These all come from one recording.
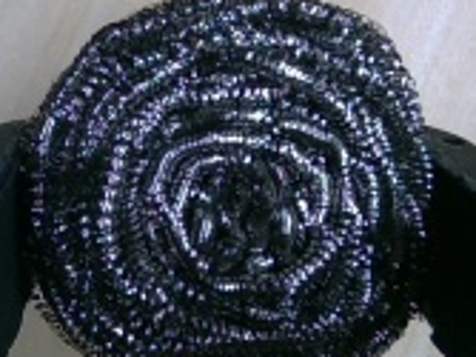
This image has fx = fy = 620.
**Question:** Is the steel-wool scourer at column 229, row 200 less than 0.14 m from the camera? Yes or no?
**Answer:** Yes.

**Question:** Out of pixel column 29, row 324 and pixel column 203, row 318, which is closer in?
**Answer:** pixel column 203, row 318

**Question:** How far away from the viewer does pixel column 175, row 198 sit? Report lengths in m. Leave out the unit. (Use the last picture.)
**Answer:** 0.082

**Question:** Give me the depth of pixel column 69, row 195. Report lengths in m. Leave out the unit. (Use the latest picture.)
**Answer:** 0.082

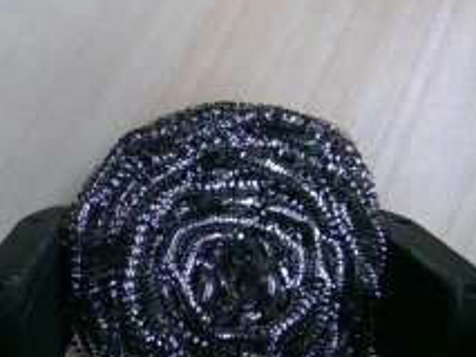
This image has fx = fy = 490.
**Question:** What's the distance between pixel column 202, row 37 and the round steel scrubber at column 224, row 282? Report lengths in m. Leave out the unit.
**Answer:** 0.068

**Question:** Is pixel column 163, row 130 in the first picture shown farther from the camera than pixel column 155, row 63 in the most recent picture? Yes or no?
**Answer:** No.

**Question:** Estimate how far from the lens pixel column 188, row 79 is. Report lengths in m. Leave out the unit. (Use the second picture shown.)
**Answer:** 0.121

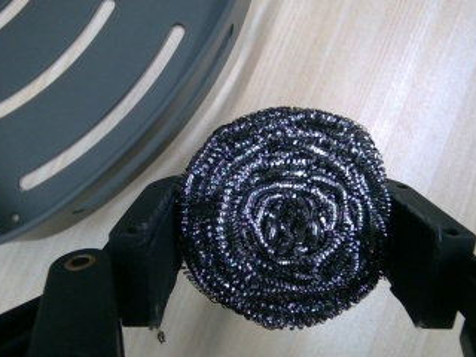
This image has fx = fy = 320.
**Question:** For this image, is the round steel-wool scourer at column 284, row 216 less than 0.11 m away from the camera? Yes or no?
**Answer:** Yes.

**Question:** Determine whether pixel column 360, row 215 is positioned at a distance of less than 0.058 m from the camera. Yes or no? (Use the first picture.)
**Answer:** No.

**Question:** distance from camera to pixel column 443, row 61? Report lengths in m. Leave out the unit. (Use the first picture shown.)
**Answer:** 0.161

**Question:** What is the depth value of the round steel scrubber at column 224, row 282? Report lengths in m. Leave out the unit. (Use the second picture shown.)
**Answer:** 0.080

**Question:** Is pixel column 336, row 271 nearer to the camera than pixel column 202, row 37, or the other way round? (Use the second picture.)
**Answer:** pixel column 336, row 271

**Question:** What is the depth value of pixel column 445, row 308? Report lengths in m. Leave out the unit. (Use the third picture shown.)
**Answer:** 0.071

